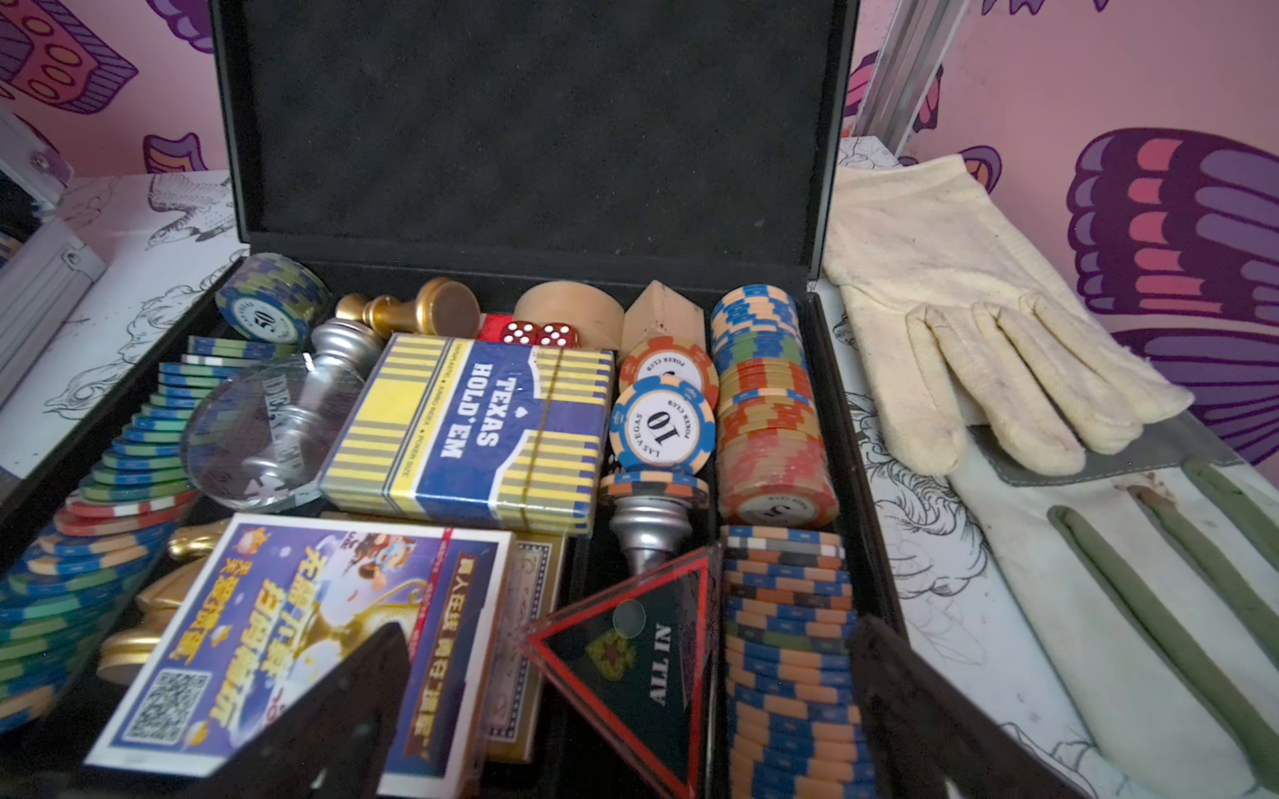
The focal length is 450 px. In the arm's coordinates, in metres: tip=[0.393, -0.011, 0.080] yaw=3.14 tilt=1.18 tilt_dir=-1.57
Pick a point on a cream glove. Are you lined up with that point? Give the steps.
Cream glove: at (956, 297)
Spot straight below the gripper: (629, 682)
Error right in the image ≈ 0.171 m
Error up in the image ≈ 0.165 m
Image right, in the arm's axes = (cos(yaw), sin(yaw)) = (cos(3.14), sin(3.14)) = (-1.000, 0.002)
Image up, in the arm's axes = (-sin(yaw), cos(yaw)) = (-0.002, -1.000)
Move = error right × image right + error up × image up = 0.171 × (-1.000, 0.002) + 0.165 × (-0.002, -1.000) = (-0.171, -0.165) m
New position = tip + move = (0.393, -0.011) + (-0.171, -0.165) = (0.222, -0.176) m
Distance to move = √((-0.171)² + (-0.165)²) = 0.238 m
Lined up (within 0.02 m)? 0.238 ≥ 0.02, so no
